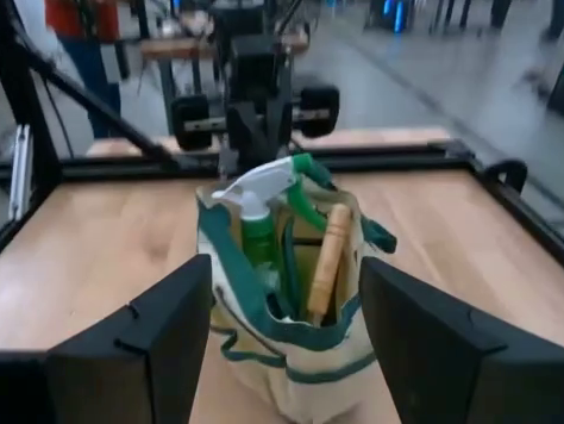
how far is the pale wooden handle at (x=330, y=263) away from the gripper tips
21.6 centimeters.
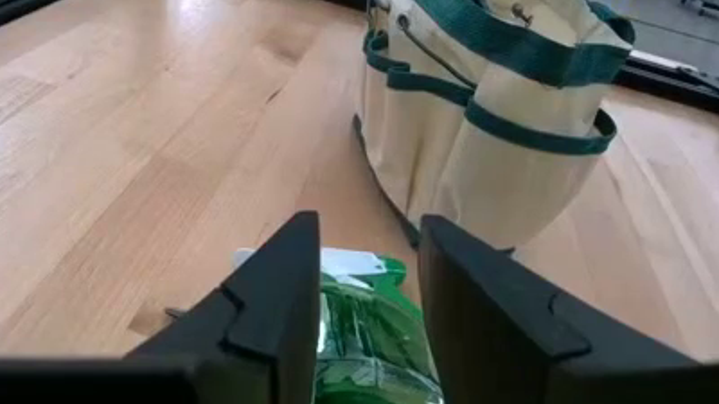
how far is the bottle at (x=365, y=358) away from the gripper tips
11.0 centimeters.
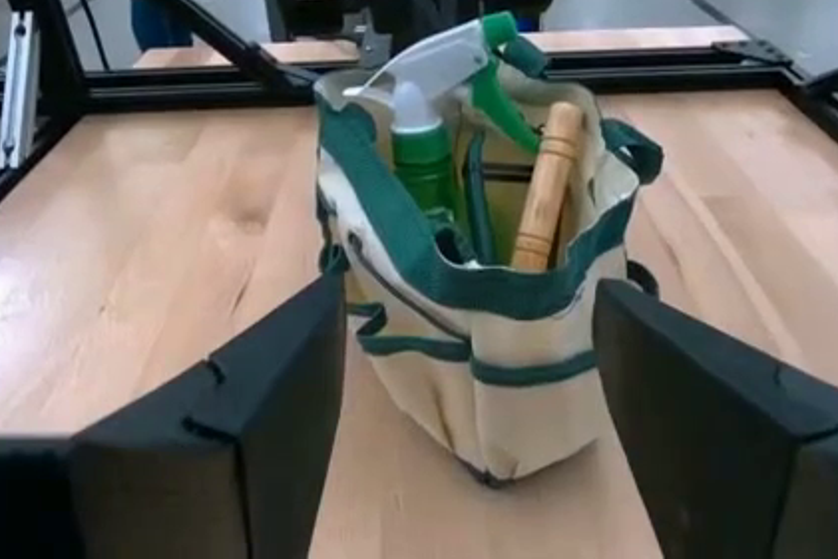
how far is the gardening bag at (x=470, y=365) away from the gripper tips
13.0 centimeters.
